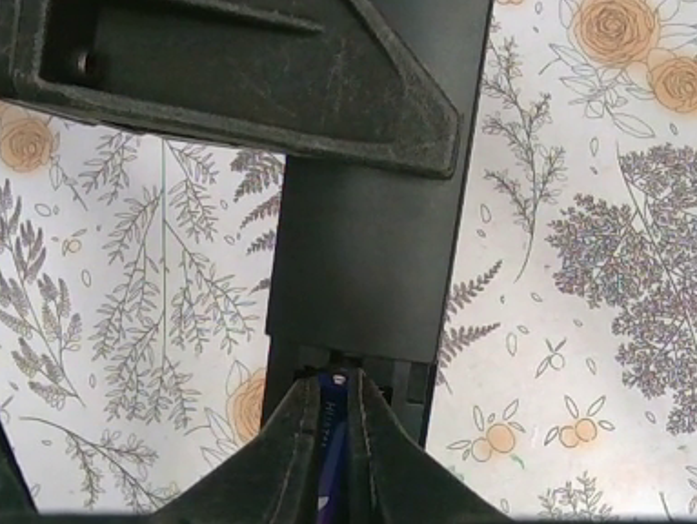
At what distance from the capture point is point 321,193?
14.9cm

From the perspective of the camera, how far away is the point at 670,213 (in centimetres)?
32.2

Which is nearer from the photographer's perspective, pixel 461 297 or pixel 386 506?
pixel 386 506

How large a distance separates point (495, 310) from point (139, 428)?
0.545ft

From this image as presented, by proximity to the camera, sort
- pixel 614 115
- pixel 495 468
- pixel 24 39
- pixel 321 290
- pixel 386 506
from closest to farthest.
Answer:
pixel 386 506 → pixel 24 39 → pixel 321 290 → pixel 495 468 → pixel 614 115

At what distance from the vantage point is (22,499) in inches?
12.19

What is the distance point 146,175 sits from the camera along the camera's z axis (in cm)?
33.5

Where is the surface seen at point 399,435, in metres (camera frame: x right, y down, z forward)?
(0.008, 0.027, 0.108)

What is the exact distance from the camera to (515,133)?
0.332 m

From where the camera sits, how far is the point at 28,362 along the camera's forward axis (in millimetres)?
319

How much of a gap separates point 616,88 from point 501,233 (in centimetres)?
8.8

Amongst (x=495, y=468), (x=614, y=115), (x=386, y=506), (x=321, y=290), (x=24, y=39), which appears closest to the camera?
(x=386, y=506)

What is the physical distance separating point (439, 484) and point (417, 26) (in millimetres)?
92

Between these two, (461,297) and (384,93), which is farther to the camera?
(461,297)

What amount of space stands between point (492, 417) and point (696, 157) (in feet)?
0.493

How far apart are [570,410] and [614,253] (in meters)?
0.072

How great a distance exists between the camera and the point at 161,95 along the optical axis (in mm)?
141

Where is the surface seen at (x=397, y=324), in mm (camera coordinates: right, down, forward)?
(10, 13, 147)

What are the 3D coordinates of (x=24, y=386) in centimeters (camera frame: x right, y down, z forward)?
(-14.6, 5.6, 31.7)

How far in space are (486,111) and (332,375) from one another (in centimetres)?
21.7

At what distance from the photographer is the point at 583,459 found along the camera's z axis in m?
0.302

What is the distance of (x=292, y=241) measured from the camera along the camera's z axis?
15.1cm
